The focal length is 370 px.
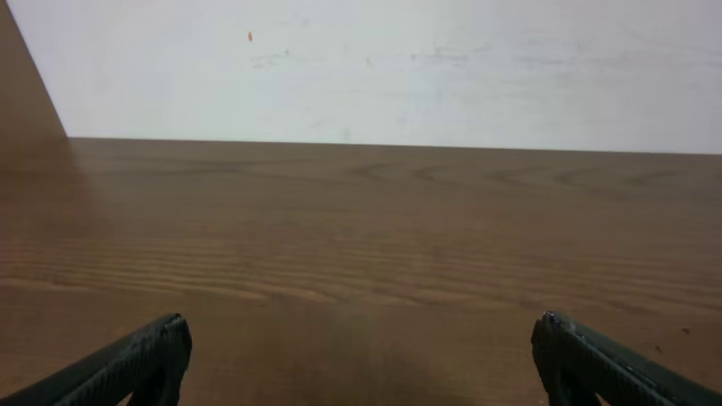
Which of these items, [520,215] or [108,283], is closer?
[108,283]

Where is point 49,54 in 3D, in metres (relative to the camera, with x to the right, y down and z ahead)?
(-0.492, -0.233, 0.566)

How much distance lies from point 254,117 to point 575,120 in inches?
20.21

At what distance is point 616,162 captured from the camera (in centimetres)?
55.9

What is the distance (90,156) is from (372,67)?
0.462 meters

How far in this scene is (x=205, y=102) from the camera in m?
0.589

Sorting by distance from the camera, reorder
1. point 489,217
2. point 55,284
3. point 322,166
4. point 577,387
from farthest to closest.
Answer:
point 322,166 > point 489,217 > point 55,284 > point 577,387

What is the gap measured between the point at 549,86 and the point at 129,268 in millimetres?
593

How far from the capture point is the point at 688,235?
404mm

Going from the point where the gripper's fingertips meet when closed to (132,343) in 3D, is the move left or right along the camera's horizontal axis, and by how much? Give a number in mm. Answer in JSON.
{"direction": "left", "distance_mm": 46}

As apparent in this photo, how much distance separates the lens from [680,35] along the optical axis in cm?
50.3

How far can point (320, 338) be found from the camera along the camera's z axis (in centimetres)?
28.6

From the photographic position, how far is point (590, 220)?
428mm

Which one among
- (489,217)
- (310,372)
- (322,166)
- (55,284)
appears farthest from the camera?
(322,166)

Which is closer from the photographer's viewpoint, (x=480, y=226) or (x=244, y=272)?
(x=244, y=272)

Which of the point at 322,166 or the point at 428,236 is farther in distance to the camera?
the point at 322,166

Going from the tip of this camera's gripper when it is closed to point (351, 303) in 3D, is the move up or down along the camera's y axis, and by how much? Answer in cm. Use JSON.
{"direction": "down", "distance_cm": 5.3}

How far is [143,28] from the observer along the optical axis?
0.537 metres

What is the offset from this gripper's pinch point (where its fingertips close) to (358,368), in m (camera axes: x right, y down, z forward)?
(-0.003, 0.085, 0.169)

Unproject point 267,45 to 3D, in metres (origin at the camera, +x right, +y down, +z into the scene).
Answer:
(-0.142, -0.234, 0.539)

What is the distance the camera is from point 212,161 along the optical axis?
556mm

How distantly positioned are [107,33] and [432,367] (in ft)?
2.093

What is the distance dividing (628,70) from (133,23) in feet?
2.397

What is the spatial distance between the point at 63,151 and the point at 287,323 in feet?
1.784

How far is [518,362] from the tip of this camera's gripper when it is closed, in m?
0.225

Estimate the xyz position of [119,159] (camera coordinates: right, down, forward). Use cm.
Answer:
(-38.0, -6.9, 56.3)

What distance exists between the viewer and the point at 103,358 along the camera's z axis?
6.8cm
